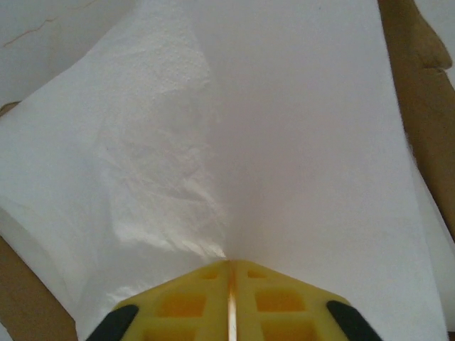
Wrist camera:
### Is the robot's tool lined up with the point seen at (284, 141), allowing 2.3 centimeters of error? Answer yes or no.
No

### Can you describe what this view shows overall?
A thin, slightly wrinkled white sheet, like paper or tissue, fills most of the view and lies over brown material that looks like cardboard. A pale surface with a faint brownish line shows in the top left corner. Yellow gripper fingers with dark patches poke in from the bottom edge.

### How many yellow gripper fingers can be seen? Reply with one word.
Two

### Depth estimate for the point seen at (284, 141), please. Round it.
13 centimeters

